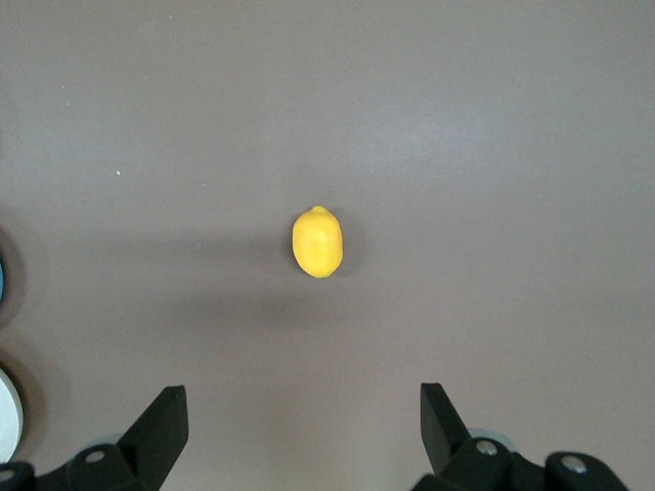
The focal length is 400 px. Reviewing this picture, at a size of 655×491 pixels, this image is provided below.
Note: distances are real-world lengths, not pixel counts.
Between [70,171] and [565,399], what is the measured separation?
0.758m

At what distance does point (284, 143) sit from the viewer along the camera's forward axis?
1.690 feet

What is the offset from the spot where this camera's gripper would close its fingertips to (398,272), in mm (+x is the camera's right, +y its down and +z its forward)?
(103, -25, 373)

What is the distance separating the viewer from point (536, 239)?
1.707 feet

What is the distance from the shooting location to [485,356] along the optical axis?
1.806 ft

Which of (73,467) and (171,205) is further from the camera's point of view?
(171,205)

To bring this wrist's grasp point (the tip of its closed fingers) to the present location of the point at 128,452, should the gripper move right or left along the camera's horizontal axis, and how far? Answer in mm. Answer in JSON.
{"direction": "left", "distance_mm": 47}

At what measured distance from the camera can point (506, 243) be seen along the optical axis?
52.3 centimetres

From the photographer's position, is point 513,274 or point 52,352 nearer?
point 513,274

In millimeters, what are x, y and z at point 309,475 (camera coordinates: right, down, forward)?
(-31, 346, 595)

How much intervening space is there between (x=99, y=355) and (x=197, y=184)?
0.970 feet

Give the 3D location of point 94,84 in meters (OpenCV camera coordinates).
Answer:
(-0.308, -0.213, 0.514)

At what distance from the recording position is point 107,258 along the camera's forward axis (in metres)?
0.552

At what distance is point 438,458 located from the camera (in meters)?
0.126

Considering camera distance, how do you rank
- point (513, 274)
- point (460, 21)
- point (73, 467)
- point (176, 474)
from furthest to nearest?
point (176, 474) → point (513, 274) → point (460, 21) → point (73, 467)

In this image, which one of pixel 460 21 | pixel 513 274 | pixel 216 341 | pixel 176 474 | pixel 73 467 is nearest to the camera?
pixel 73 467

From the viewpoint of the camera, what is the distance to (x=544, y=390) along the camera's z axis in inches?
21.84

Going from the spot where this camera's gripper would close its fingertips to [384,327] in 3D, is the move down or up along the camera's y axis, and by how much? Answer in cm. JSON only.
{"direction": "down", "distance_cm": 5.2}

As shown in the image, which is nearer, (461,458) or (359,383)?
(461,458)

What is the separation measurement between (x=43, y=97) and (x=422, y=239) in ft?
1.759

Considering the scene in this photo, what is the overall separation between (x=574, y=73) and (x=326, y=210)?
350 mm

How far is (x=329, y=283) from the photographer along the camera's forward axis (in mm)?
544

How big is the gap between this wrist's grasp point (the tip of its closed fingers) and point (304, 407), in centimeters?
44.9

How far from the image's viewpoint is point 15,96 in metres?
0.521

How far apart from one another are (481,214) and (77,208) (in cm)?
54.8

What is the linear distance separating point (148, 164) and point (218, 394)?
1.118 feet

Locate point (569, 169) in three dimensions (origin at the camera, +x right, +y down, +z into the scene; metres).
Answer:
(0.307, -0.100, 0.503)
